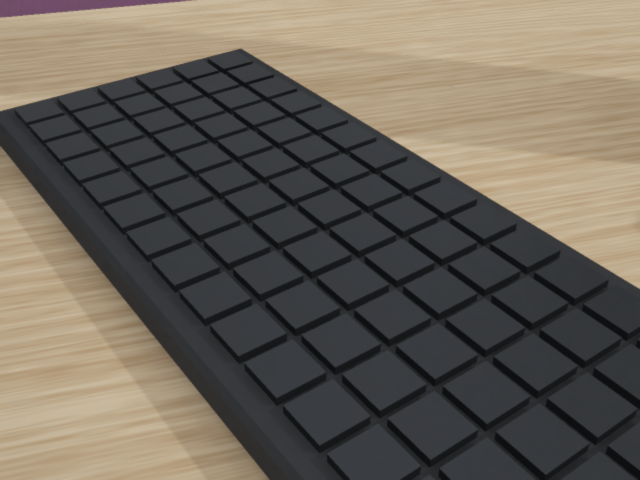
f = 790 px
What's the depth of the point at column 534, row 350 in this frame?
Approx. 218 mm.
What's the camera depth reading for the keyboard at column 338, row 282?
Approx. 242 mm.
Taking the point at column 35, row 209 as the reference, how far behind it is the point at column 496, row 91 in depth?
Approx. 88 mm.
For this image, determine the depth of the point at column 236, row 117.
Approx. 338 mm.
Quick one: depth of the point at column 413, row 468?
Approx. 185 mm.
